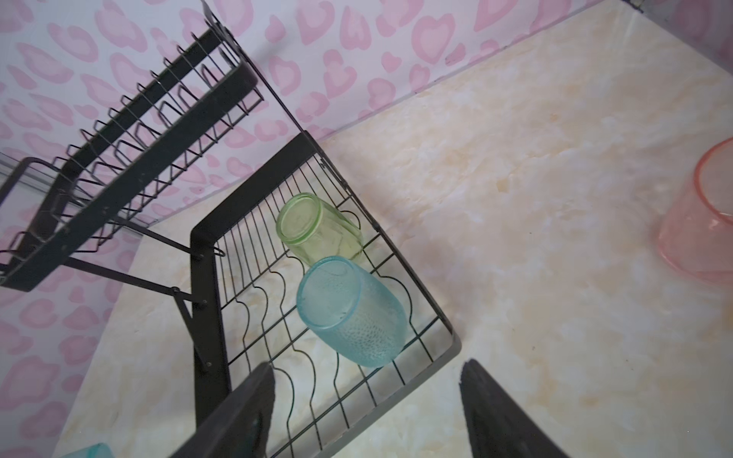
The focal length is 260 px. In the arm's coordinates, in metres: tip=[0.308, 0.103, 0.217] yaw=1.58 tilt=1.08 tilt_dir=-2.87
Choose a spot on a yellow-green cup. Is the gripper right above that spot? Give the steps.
Yellow-green cup: at (317, 230)
Going straight down, the gripper lands at: (457, 392)
Gap right in the picture ≈ -0.106 m
Gap up in the picture ≈ 0.142 m
Picture right, in the arm's axes = (cos(yaw), sin(yaw)) = (cos(1.58), sin(1.58)) = (-0.009, 1.000)
Picture up, in the arm's axes = (-sin(yaw), cos(yaw)) = (-1.000, -0.009)
Move = gap right · picture right + gap up · picture up = -0.106 · (-0.009, 1.000) + 0.142 · (-1.000, -0.009) = (-0.141, -0.107) m
Target = tip + move = (0.308, 0.103) + (-0.141, -0.107) = (0.167, -0.004) m
Length of the move = √((-0.141)² + (-0.107)²) = 0.177 m
Lined up (within 0.02 m)? 0.177 ≥ 0.02, so no
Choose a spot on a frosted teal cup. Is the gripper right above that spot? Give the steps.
Frosted teal cup: at (352, 313)
Going straight down, the gripper lands at: (457, 392)
Gap right in the picture ≈ -0.047 m
Gap up in the picture ≈ 0.044 m
Picture right, in the arm's axes = (cos(yaw), sin(yaw)) = (cos(1.58), sin(1.58)) = (-0.009, 1.000)
Picture up, in the arm's axes = (-sin(yaw), cos(yaw)) = (-1.000, -0.009)
Move = gap right · picture right + gap up · picture up = -0.047 · (-0.009, 1.000) + 0.044 · (-1.000, -0.009) = (-0.044, -0.047) m
Target = tip + move = (0.308, 0.103) + (-0.044, -0.047) = (0.264, 0.056) m
Length of the move = √((-0.044)² + (-0.047)²) = 0.064 m
Lined up (within 0.02 m)? 0.064 ≥ 0.02, so no
